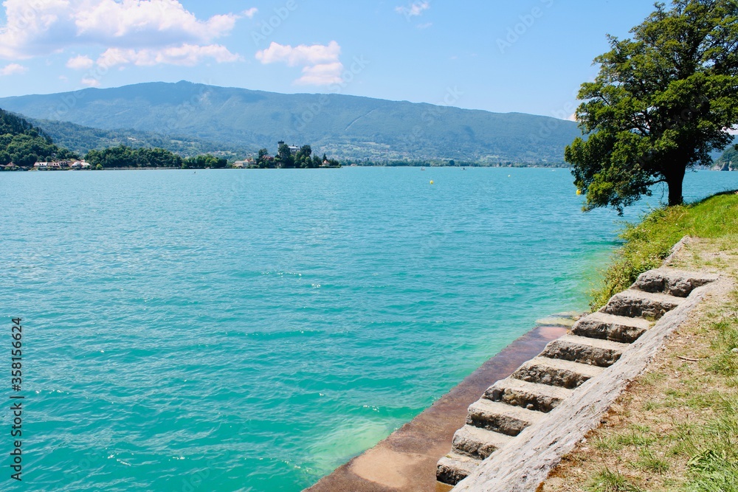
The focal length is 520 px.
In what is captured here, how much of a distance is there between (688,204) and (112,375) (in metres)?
30.0

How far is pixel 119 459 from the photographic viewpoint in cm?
1212

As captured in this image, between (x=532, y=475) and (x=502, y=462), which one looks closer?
(x=532, y=475)

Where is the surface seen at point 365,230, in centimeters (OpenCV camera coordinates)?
(-31, -146, 4888)

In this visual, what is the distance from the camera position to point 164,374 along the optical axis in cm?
1661

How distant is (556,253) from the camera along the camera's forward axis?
123 feet

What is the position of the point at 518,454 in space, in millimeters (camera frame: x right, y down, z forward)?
(1755, 2444, 6098)

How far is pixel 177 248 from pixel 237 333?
20584mm

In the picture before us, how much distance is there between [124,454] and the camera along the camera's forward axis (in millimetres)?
12320

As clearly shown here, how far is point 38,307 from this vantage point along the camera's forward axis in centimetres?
2314

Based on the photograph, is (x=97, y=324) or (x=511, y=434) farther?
(x=97, y=324)

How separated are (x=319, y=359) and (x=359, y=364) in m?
1.44

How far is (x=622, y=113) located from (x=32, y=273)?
37.2 meters

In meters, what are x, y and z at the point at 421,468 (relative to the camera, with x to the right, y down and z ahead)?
(1.00, 4.27, 9.99)

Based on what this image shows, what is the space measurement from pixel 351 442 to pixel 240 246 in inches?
1159

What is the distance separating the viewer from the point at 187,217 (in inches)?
2350

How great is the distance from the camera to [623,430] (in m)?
5.25

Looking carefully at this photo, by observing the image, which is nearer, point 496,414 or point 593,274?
point 496,414

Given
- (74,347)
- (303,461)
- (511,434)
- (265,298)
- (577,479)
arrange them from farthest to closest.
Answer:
1. (265,298)
2. (74,347)
3. (303,461)
4. (511,434)
5. (577,479)

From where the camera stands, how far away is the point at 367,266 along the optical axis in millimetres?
32562

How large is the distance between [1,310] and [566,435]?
81.5ft

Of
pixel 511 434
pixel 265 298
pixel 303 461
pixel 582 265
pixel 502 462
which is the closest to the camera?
pixel 502 462

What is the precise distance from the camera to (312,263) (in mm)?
33531
